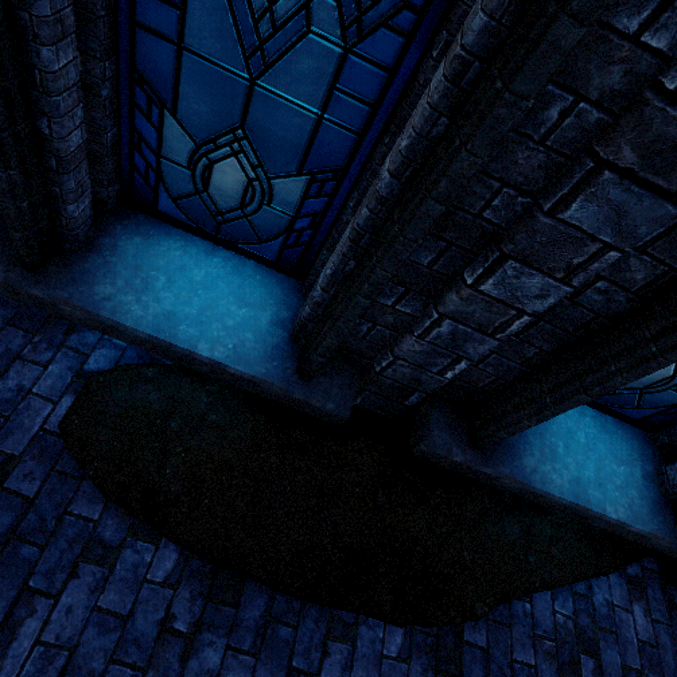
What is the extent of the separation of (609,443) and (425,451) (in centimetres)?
155

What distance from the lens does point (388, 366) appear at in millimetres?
2781

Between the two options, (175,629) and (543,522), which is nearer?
(175,629)

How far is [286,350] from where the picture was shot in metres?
2.76

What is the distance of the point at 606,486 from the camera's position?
325 cm

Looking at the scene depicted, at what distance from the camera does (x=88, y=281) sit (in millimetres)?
2463

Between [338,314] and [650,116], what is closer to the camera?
[650,116]

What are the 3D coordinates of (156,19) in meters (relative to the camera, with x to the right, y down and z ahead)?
(-0.81, -1.42, 1.82)

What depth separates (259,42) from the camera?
1831 millimetres

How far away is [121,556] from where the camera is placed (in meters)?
2.40

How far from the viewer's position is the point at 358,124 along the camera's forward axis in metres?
2.04

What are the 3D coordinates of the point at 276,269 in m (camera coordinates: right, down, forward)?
(-0.44, -0.48, 2.95)

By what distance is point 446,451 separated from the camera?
9.48 feet

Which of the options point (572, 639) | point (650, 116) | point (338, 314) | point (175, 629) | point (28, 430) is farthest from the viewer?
point (572, 639)

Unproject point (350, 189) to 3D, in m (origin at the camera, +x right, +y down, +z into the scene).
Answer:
(0.06, -0.82, 2.33)

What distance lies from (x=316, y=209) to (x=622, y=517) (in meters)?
2.99

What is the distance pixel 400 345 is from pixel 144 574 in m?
1.96

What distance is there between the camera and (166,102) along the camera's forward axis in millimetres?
2126

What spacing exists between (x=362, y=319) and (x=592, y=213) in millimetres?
1254

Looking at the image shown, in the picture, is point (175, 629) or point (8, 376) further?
point (8, 376)

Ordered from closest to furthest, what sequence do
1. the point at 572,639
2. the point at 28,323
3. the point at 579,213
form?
the point at 579,213
the point at 28,323
the point at 572,639

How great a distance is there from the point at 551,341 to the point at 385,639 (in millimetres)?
2073

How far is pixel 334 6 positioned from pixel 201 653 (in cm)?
319
